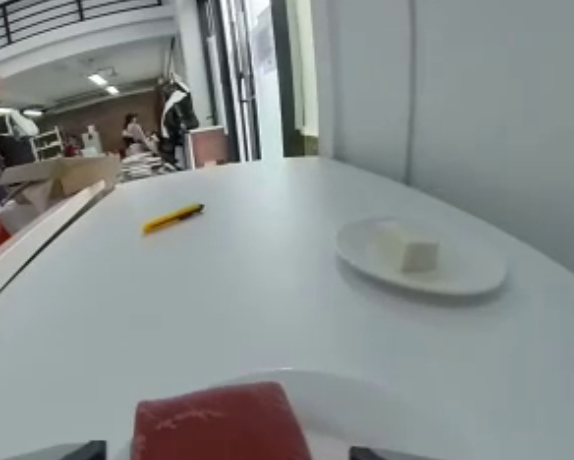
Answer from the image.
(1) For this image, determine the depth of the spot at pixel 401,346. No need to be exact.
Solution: around 16 centimetres
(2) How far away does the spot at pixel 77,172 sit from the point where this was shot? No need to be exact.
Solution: around 56 centimetres
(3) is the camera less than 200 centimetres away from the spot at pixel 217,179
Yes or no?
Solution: yes
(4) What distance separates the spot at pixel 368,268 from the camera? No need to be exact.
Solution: around 23 centimetres
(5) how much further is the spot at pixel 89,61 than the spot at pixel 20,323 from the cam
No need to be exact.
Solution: around 383 centimetres
